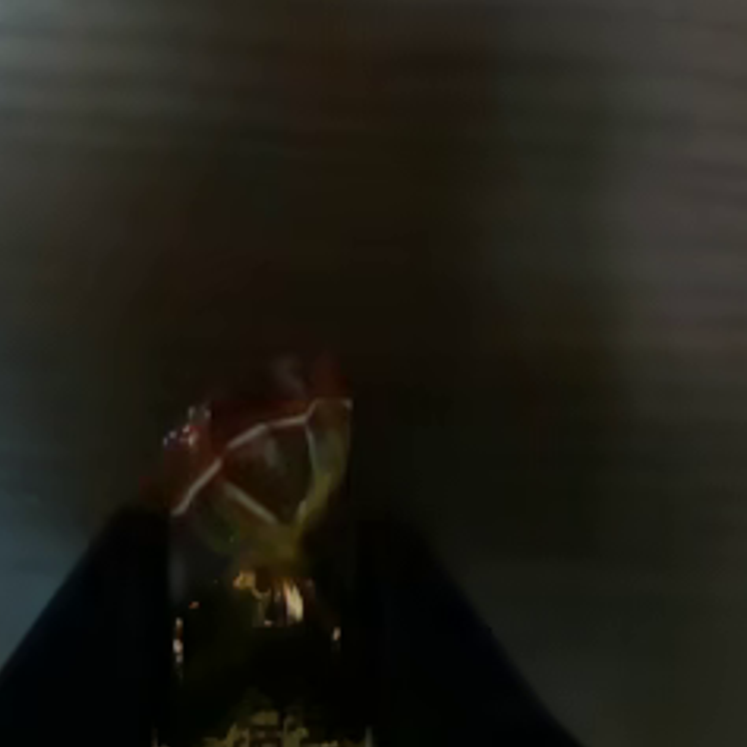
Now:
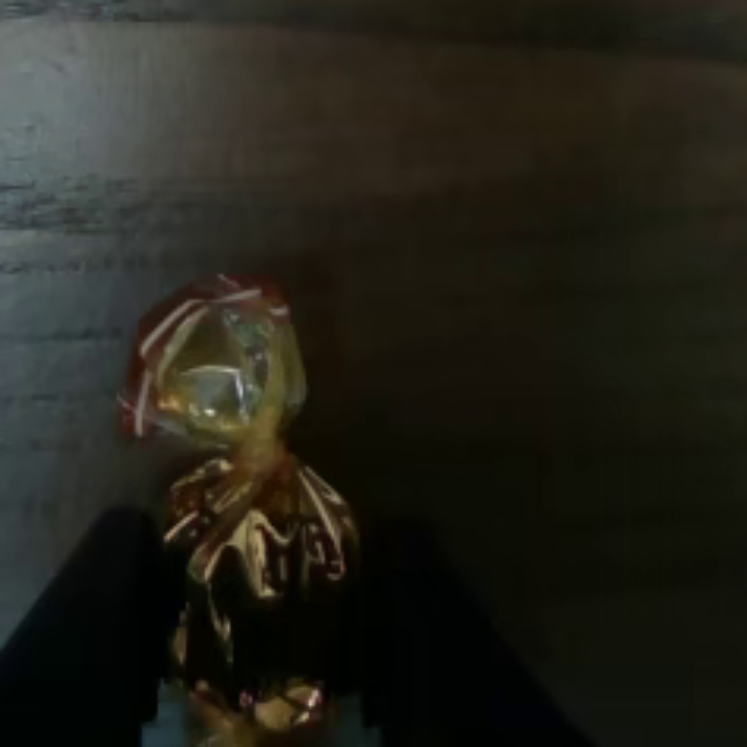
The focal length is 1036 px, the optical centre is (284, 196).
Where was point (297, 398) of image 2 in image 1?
moved
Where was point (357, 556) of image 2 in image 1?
on the gripper
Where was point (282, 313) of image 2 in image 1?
moved
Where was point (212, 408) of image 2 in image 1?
moved
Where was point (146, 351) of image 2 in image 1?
moved
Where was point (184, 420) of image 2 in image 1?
moved
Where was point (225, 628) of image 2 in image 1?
moved
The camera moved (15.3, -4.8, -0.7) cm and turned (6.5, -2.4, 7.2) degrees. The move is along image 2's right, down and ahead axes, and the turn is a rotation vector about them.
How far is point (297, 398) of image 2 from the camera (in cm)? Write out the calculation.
In image 1: it moved, so can't triangulate
Estimated depth ≈ 9.2 cm
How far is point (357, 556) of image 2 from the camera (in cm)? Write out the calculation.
In image 1: it moves with the camera, so can't triangulate
Estimated depth ≈ 9.1 cm
